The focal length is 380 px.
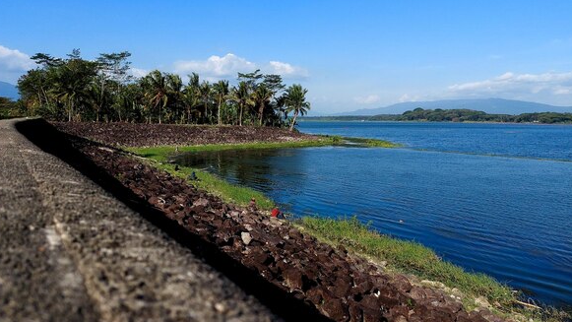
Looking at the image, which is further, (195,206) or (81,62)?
(81,62)

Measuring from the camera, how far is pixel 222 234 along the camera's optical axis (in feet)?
35.0

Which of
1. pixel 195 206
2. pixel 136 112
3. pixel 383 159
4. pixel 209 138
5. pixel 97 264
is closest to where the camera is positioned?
pixel 97 264

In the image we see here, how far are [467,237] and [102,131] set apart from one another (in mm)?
46730

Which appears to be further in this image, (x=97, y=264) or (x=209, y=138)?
(x=209, y=138)

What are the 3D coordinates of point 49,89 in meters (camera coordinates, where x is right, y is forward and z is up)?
(-38.53, 61.73, 11.71)

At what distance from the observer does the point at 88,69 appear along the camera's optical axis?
66903 millimetres

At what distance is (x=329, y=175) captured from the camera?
104 ft

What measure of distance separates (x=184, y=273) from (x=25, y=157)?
833cm

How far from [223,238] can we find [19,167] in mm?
5019

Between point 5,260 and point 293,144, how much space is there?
201ft

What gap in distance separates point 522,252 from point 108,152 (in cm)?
2318

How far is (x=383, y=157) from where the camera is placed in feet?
161

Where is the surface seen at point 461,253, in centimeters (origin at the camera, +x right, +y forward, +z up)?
(641, 1421, -338)

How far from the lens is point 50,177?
23.8 feet

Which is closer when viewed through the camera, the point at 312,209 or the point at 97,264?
the point at 97,264

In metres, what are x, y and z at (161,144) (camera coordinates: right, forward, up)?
(-16.77, 51.54, 2.26)

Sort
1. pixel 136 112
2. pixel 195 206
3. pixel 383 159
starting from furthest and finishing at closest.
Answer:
pixel 136 112, pixel 383 159, pixel 195 206

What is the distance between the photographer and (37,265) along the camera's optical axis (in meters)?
3.48

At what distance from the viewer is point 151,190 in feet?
49.5

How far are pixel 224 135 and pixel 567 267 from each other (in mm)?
53363

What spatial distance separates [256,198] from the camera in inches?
777

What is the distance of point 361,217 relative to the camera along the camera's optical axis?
18544mm
